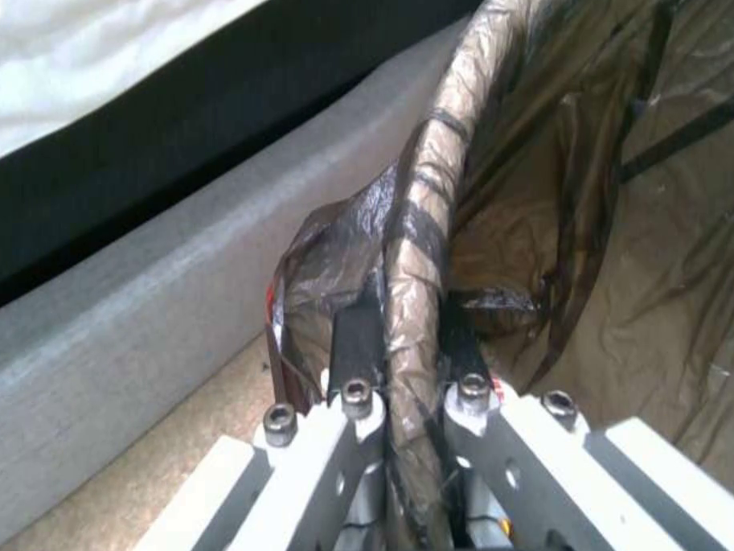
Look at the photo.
| the spot at <219, 38> z distance from camera | 0.295 meters |
| the spot at <90, 150> vs the spot at <15, 118> depth delta | 0.068 meters |
| sensor-to-spot at <198, 144> distance | 0.335 meters |
| true distance the spot at <381, 152> to the spot at <219, 38> | 0.226 meters |
| nearer to lens (the spot at <381, 152> / the spot at <185, 261>) | the spot at <185, 261> |
| the spot at <429, 79> distance from viewpoint | 0.530 meters |
| line length the spot at <90, 150> to the spot at <429, 79> | 0.399 meters |
| range the spot at <198, 144> to the spot at <15, 118> | 0.139 meters |
